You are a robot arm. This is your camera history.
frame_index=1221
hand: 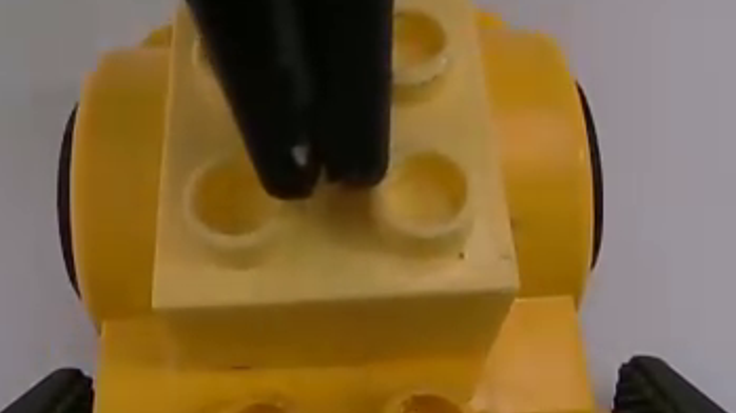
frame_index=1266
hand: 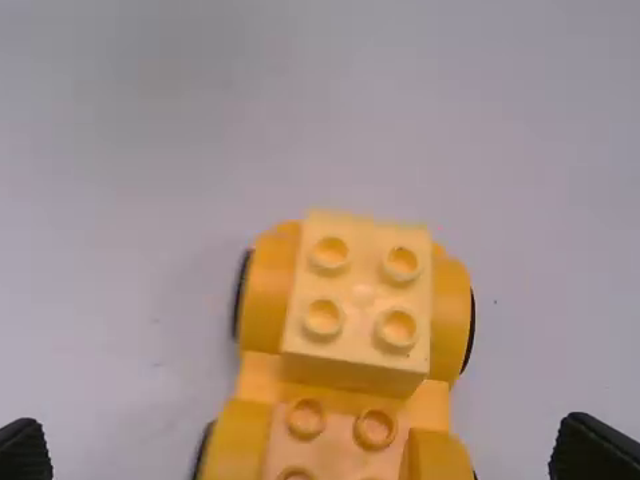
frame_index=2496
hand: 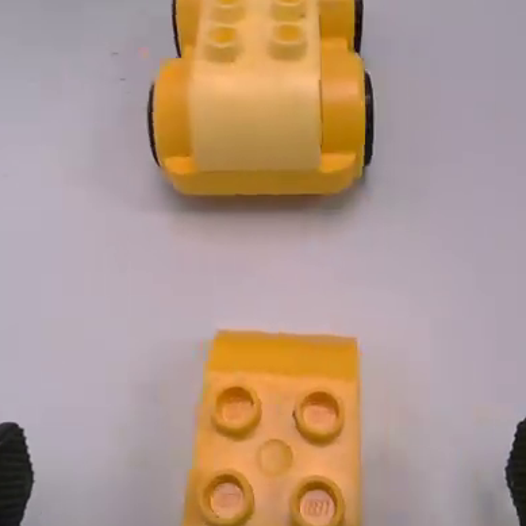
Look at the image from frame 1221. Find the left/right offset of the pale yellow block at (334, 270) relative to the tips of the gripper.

Seen from the wrist camera, the pale yellow block at (334, 270) is offset from the fingertips by 0.2 cm left.

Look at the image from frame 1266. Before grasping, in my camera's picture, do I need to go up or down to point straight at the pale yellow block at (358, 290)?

From the wrist cam's viewpoint, getting the tool on the pale yellow block at (358, 290) means going up.

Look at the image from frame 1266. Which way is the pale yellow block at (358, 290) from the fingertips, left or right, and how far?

The side-to-side move that centers the gripper on the pale yellow block at (358, 290) is 1.3 cm right.

